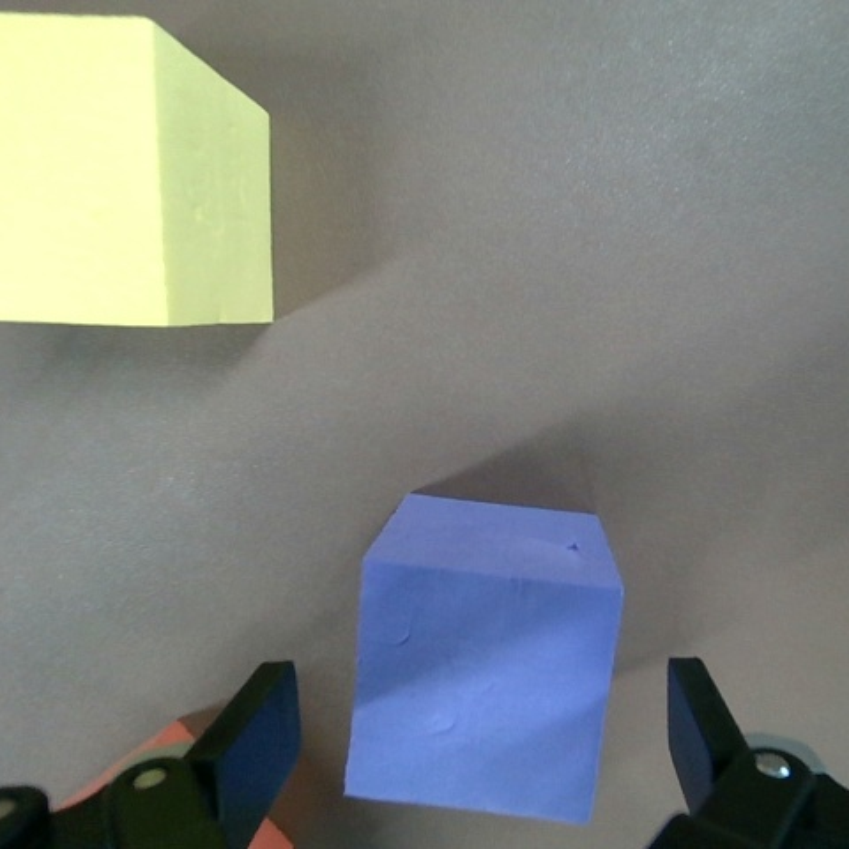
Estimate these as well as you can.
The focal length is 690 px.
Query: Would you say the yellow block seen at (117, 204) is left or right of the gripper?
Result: left
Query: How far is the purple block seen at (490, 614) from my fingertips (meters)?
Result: 0.019 meters
